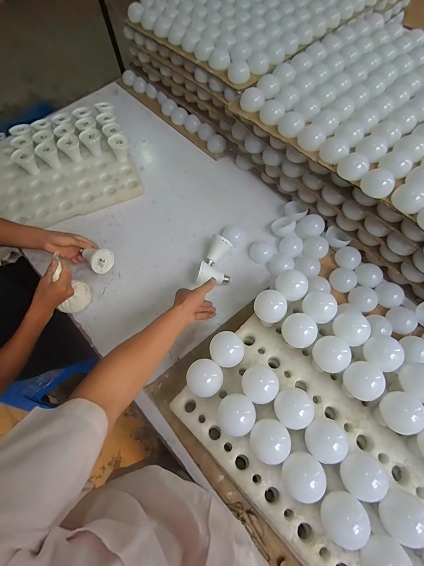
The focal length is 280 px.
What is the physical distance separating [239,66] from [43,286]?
82.4 cm

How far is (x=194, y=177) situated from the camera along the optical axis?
0.922 meters

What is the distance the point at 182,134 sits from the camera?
3.291 ft

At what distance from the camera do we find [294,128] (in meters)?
0.700

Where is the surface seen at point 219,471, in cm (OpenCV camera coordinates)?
(1.5, 37.9, 55.9)

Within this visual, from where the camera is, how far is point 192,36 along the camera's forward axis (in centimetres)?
90.0

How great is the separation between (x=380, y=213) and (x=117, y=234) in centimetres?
70.4

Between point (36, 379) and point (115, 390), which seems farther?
point (36, 379)

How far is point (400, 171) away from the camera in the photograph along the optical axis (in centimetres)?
61.5

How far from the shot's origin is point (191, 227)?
0.831 metres

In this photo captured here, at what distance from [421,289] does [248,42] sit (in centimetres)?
87.3

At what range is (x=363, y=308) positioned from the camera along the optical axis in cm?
67.2

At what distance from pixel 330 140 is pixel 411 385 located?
0.554 m

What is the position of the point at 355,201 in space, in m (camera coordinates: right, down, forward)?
(0.352, -0.199, 0.677)

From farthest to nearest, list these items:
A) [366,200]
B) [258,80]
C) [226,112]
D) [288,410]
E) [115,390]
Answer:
[226,112] > [258,80] > [366,200] > [288,410] > [115,390]

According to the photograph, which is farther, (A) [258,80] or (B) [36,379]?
(B) [36,379]

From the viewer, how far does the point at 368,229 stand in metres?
0.690

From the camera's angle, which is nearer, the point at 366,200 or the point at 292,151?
the point at 366,200

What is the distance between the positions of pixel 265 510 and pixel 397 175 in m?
0.718

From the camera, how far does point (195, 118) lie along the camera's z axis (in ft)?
3.237

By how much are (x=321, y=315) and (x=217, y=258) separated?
1.043 ft

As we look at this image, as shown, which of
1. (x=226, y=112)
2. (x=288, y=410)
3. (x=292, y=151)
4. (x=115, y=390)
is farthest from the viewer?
(x=226, y=112)

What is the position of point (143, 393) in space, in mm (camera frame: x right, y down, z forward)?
(-156, 251, 629)
